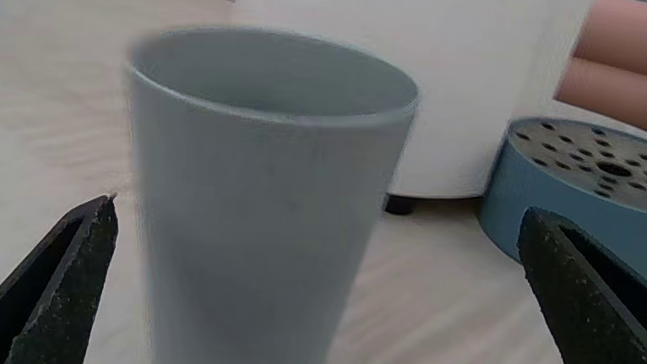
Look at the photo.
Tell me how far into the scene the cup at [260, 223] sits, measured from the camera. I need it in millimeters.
131 millimeters.

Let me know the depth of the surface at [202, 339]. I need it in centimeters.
15.4 centimeters.

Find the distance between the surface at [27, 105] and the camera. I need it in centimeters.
37.8 centimeters.

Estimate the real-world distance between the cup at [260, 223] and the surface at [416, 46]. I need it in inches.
7.1 inches.

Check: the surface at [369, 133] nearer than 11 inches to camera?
Yes.

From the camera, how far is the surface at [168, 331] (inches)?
6.2 inches.

